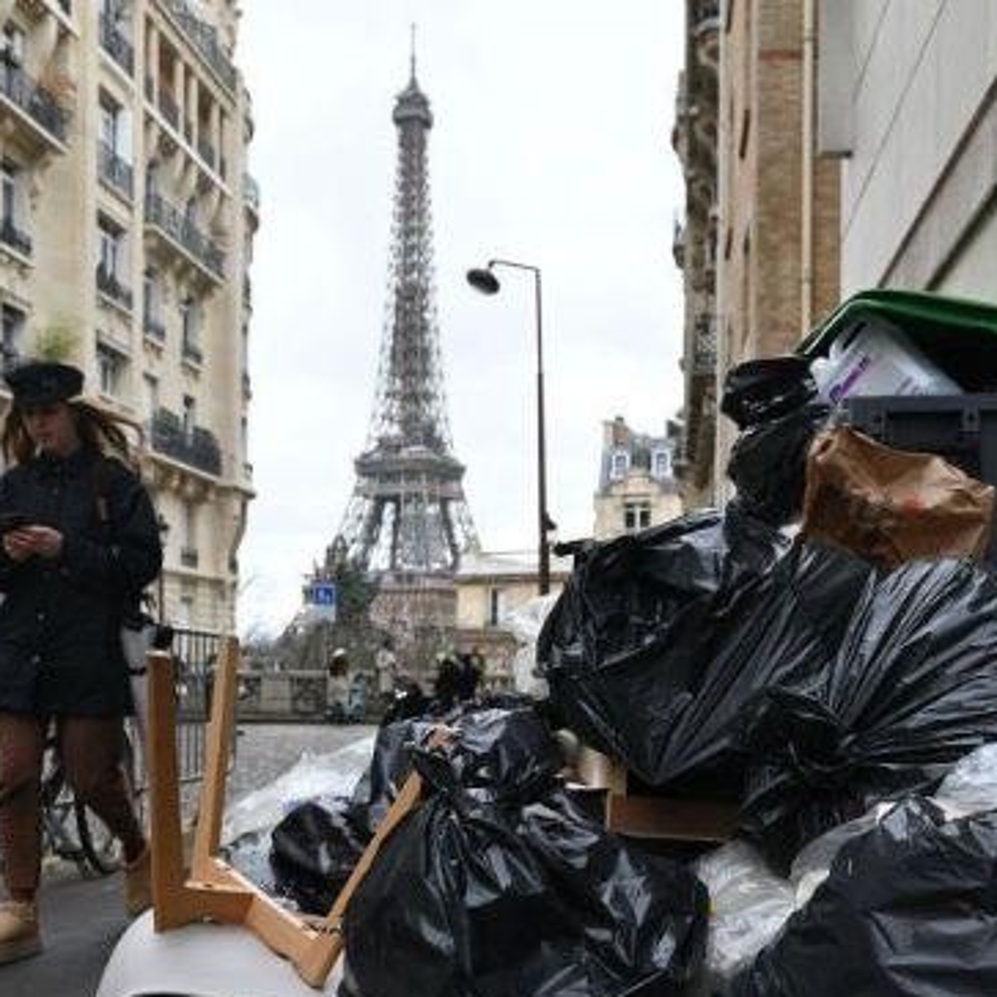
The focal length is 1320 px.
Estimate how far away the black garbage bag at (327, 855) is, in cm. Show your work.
Edges: (321, 797), (321, 915)
Real span ≈ 25.3 cm
Apparent span = 915 - 797 = 118 px
Depth = focal length * real span / apparent span = 1320 * 25.3 / 118 = 283.0 cm
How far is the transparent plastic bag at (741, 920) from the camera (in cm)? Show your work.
Edges: (728, 842), (727, 977)
Real span ≈ 22.6 cm
Apparent span = sqrt((728 - 727)^2 + (977 - 842)^2) = 135 px
Depth = focal length * real span / apparent span = 1320 * 22.6 / 135 = 221.0 cm
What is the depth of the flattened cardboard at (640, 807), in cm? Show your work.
Edges: (574, 766), (736, 830)
Real span ≈ 33.2 cm
Apparent span = sqrt((736 - 574)^2 + (830 - 766)^2) = 174 px
Depth = focal length * real span / apparent span = 1320 * 33.2 / 174 = 251.9 cm
